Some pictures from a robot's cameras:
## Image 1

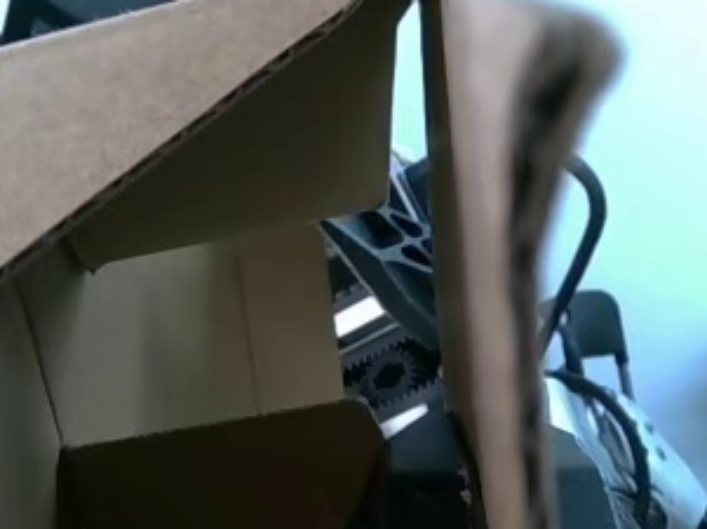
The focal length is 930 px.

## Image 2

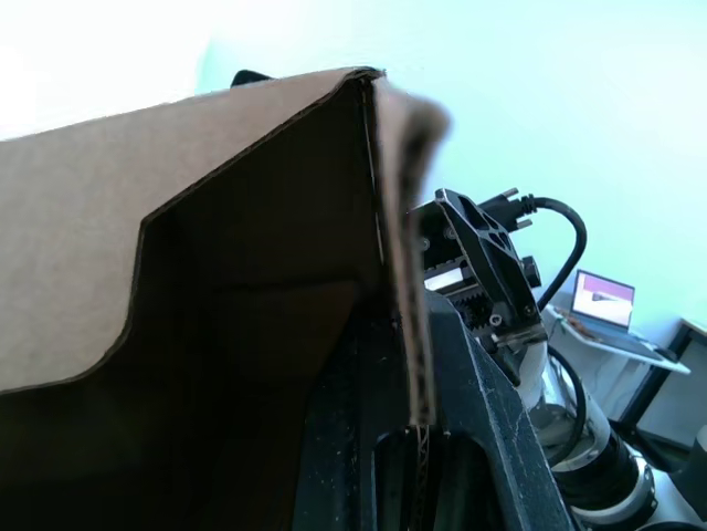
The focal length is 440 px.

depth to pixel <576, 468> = 30.0cm
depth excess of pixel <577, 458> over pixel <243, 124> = 23.5cm
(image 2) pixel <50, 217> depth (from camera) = 6.4cm
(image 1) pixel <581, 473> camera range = 7.6cm
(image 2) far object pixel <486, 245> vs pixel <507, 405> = pixel <486, 245>
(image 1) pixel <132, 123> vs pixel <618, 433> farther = pixel <618, 433>
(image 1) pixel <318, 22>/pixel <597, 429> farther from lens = pixel <597, 429>
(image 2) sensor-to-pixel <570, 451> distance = 29.4cm
